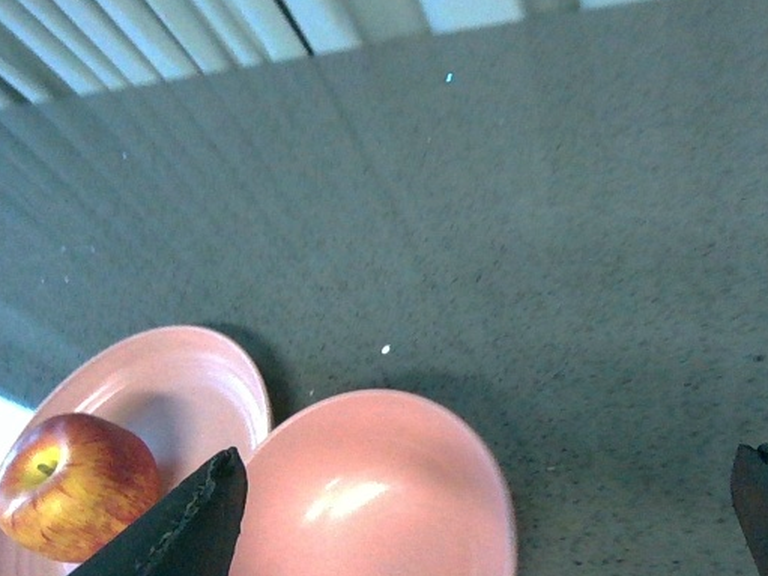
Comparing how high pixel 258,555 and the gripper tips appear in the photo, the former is lower.
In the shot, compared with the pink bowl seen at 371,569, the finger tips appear higher.
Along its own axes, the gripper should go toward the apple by 7.0 in to the left and 5.6 in down.
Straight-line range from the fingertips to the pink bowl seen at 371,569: 8.2 in.
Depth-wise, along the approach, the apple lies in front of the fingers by 5.6 in.
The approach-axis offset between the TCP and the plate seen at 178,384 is 9.7 in.
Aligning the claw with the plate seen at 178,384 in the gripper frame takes 6.7 in to the left and 6.3 in down.
